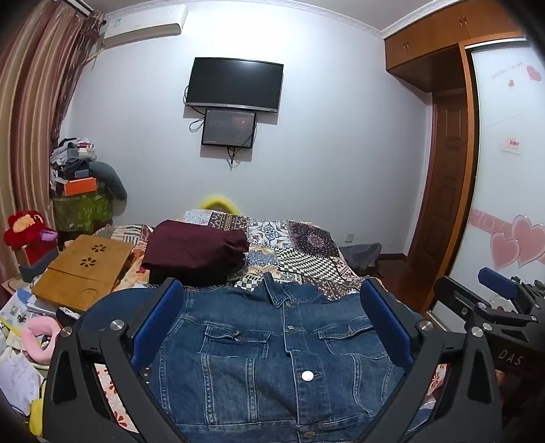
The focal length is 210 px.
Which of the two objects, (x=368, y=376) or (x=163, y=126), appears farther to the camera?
(x=163, y=126)

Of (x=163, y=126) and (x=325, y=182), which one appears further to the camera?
(x=325, y=182)

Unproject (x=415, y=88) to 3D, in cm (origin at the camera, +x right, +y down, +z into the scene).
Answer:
(156.0, -144.9, 158.6)

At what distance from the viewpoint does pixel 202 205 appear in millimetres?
1678

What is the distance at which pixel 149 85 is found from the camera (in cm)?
126.6

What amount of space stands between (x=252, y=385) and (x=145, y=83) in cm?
198.3

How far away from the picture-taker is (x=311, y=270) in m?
0.768

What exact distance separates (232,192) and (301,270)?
112.6cm

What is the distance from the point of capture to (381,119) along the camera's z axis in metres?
1.665

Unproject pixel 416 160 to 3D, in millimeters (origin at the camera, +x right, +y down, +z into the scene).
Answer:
(1559, -665, 1857)

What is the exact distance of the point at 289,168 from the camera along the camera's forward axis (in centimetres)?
169.9

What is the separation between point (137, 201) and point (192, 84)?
1062mm

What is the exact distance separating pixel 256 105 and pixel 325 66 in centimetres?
74.1

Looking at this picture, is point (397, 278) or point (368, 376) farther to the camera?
point (397, 278)

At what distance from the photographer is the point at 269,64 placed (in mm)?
1327

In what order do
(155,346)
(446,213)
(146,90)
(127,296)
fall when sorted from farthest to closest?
1. (446,213)
2. (146,90)
3. (127,296)
4. (155,346)

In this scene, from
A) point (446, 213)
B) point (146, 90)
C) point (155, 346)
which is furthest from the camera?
point (446, 213)

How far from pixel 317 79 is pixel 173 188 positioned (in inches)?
59.43

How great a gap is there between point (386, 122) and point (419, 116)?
0.541 meters

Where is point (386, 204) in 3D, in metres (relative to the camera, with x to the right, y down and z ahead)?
(1.166, -0.172, 1.961)

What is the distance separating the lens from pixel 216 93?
4.430 ft

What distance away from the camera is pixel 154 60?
118.9 cm

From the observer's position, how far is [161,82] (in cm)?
127.8
